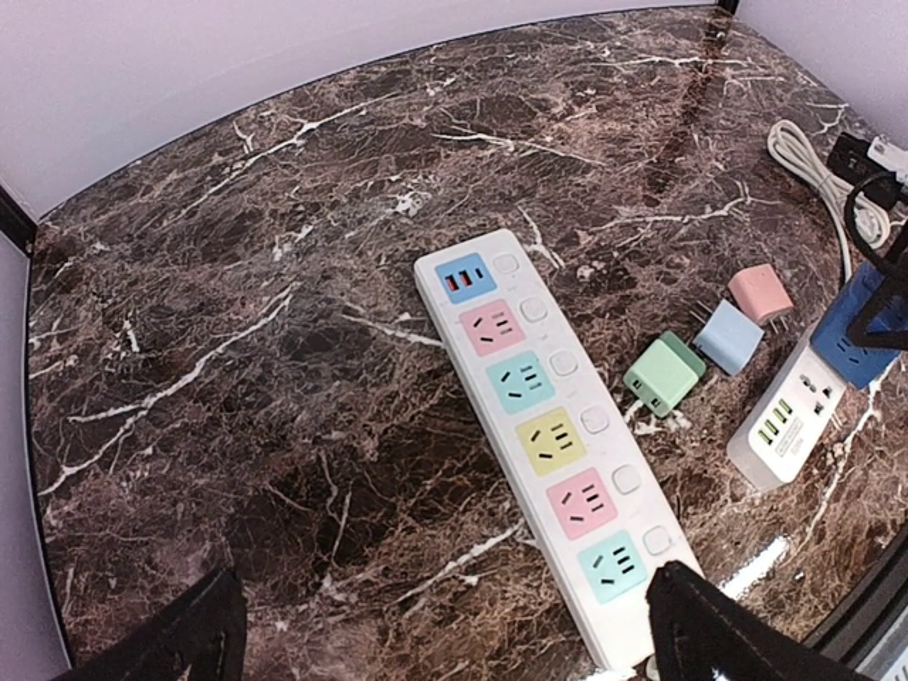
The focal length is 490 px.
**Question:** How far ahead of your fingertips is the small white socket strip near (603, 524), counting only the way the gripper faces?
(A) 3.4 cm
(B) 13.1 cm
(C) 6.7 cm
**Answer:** (B) 13.1 cm

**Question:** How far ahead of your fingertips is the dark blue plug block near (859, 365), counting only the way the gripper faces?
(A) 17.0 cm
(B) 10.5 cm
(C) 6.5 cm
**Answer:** (A) 17.0 cm

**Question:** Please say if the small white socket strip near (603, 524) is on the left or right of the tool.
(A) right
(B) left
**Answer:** (A) right

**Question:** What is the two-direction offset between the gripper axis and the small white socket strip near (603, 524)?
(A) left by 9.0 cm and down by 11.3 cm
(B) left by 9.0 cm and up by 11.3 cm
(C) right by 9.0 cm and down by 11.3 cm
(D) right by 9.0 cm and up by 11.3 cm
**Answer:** (C) right by 9.0 cm and down by 11.3 cm

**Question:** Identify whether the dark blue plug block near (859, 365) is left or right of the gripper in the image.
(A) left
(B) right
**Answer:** (B) right

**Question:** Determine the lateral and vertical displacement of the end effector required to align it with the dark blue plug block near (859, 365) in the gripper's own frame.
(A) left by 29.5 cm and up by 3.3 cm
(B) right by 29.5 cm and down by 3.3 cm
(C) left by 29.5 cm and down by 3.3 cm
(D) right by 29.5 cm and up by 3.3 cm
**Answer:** (B) right by 29.5 cm and down by 3.3 cm

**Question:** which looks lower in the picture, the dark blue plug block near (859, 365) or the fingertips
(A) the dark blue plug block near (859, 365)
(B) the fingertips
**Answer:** (B) the fingertips

